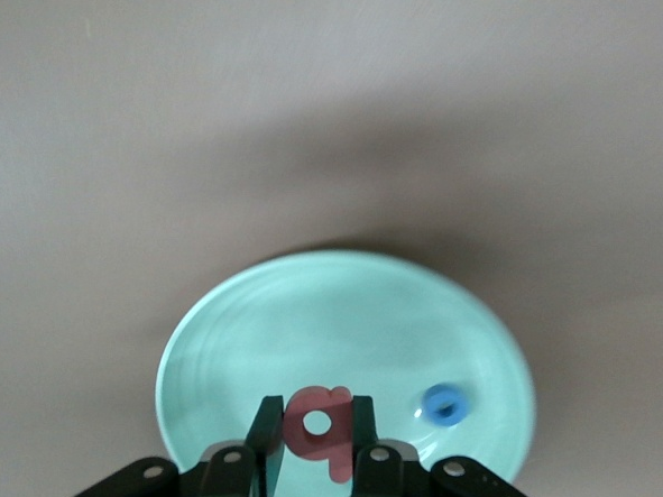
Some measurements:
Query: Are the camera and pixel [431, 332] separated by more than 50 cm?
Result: No
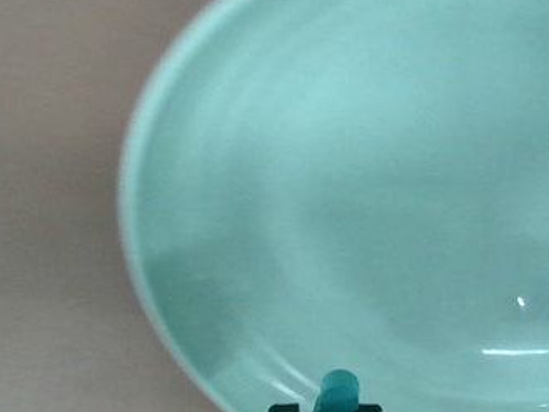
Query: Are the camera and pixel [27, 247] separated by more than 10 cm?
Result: Yes
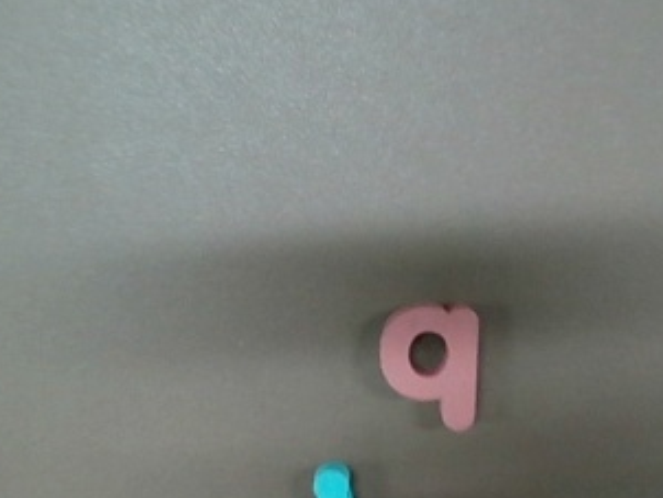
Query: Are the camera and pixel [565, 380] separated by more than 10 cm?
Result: Yes
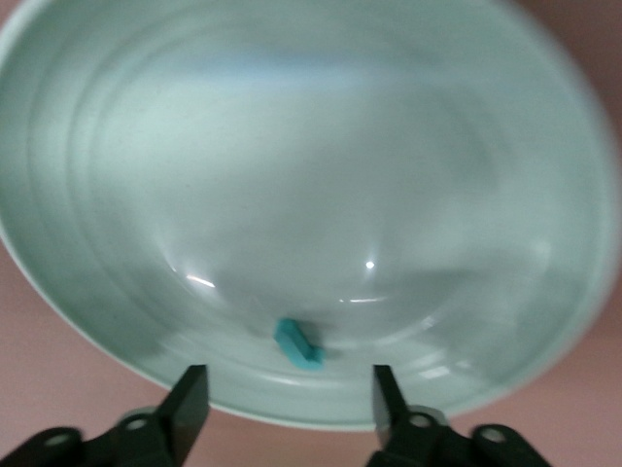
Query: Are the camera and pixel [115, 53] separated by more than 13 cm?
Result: No
